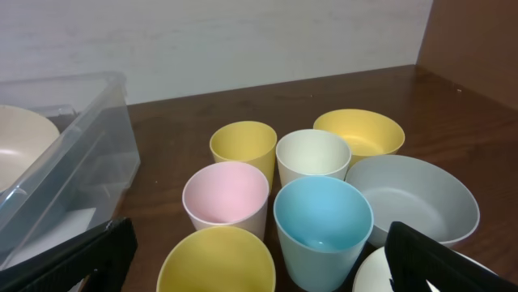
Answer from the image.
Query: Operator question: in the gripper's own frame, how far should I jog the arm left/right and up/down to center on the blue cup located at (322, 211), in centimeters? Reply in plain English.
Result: The alignment correction needed for the blue cup located at (322, 211) in the gripper frame is 6.2 centimeters right and 9.1 centimeters down.
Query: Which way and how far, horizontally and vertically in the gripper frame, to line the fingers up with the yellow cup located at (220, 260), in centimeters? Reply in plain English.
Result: You'd move 2.9 centimeters left and 10.1 centimeters down.
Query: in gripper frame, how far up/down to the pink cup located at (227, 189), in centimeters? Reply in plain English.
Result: The TCP, moving up or down in the gripper frame to center on the pink cup located at (227, 189), needs to go 8.5 centimeters down.
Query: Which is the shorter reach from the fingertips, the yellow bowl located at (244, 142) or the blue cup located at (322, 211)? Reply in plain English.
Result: It's the blue cup.
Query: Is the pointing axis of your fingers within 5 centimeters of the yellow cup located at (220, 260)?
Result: nope
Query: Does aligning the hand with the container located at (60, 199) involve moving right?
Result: nope
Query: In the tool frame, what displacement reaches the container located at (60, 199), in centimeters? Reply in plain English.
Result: Move 17.2 centimeters left, 6.7 centimeters down and 11.4 centimeters forward.
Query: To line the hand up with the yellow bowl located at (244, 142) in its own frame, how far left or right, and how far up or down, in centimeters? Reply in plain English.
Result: You'd move 1.8 centimeters left and 6.4 centimeters down.
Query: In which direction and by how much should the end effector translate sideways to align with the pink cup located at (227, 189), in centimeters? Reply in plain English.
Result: 3.1 centimeters left, approximately.
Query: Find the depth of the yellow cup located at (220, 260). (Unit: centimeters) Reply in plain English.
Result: Roughly 21.1 centimeters.
